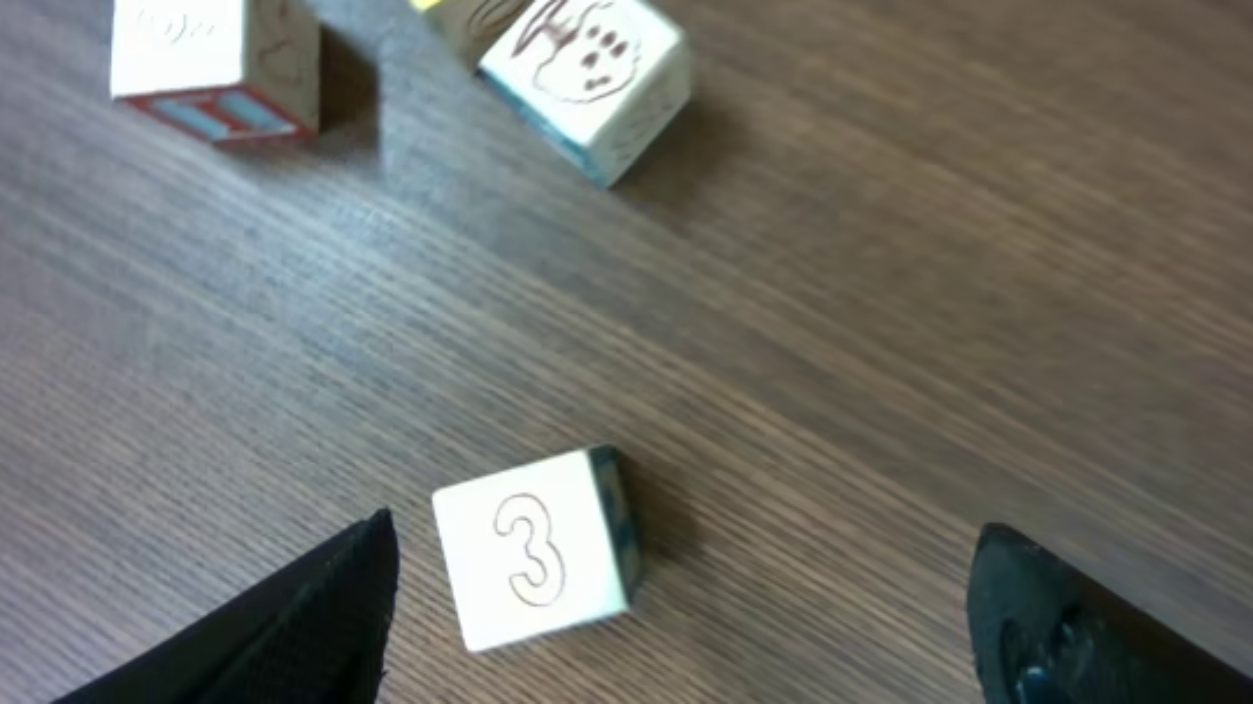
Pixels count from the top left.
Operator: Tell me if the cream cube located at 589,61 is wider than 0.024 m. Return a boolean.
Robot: True
